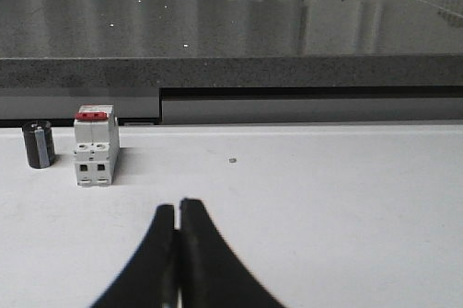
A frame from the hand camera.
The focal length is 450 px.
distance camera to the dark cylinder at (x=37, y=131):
47 cm
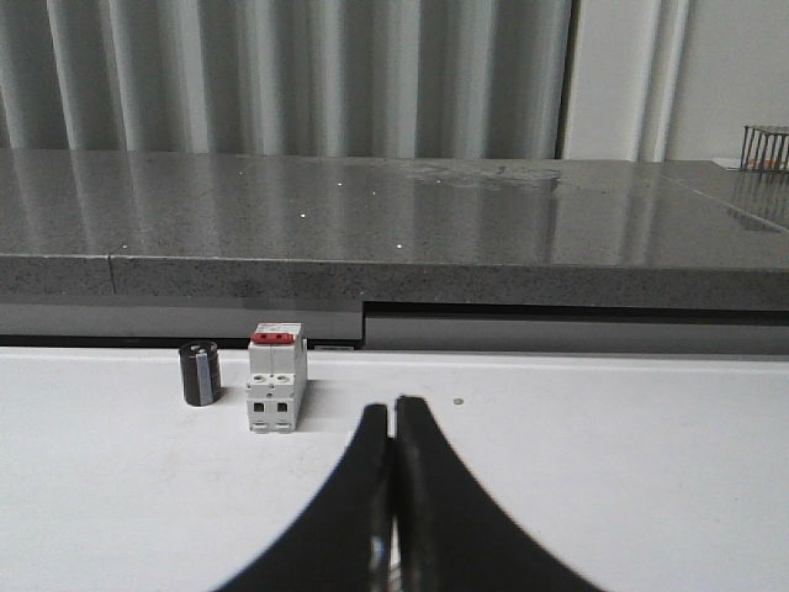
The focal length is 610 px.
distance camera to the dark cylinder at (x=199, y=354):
48 cm
